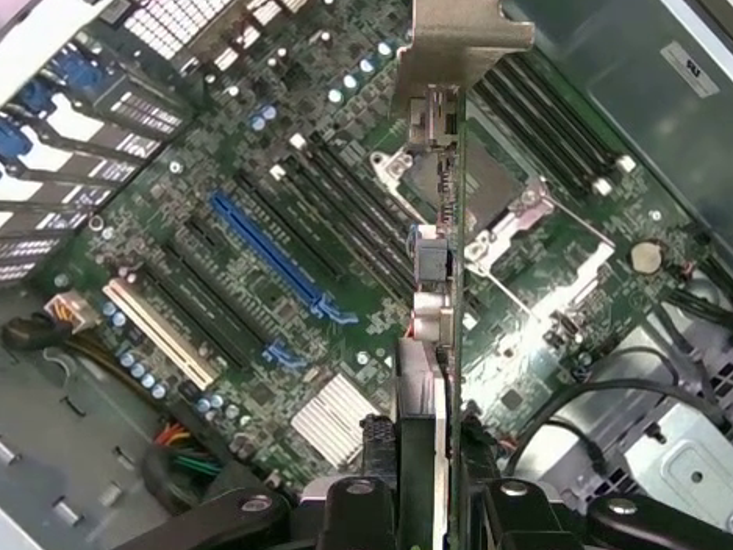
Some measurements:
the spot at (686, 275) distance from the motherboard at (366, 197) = 203 mm
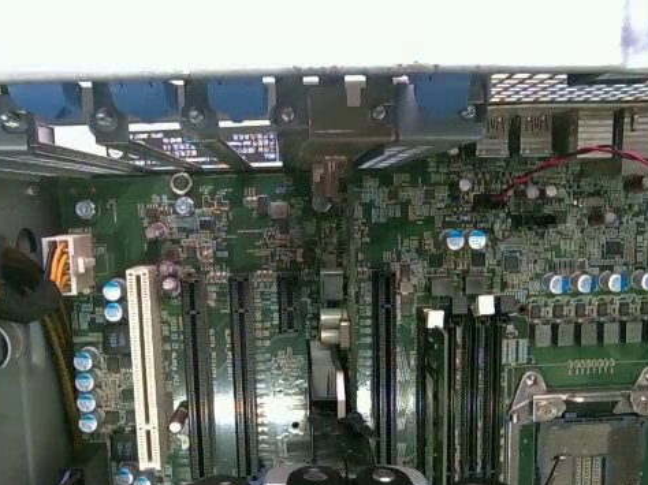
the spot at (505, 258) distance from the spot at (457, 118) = 129 mm
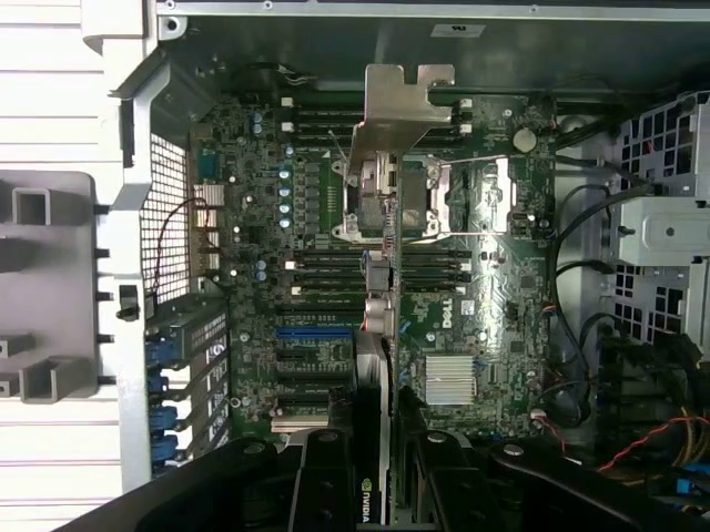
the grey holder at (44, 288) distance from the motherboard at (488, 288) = 401 mm
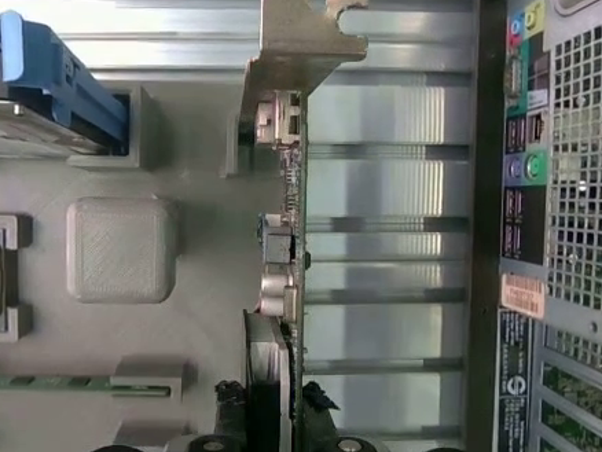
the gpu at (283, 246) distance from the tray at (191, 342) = 162 mm
